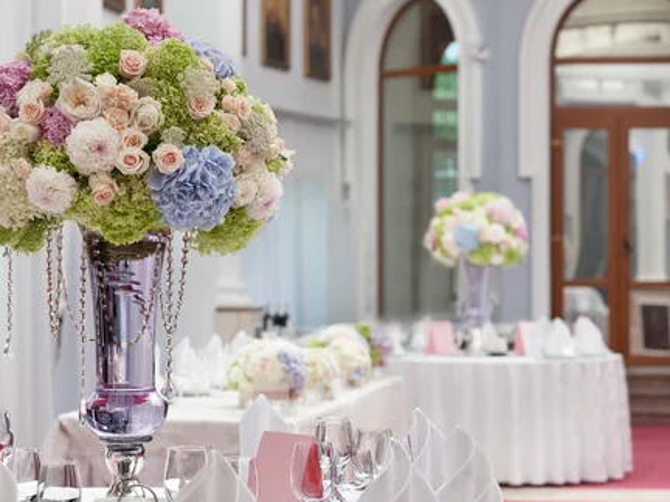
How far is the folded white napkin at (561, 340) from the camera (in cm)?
885.2
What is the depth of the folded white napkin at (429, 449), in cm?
268.4
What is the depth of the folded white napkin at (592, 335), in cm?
898.4
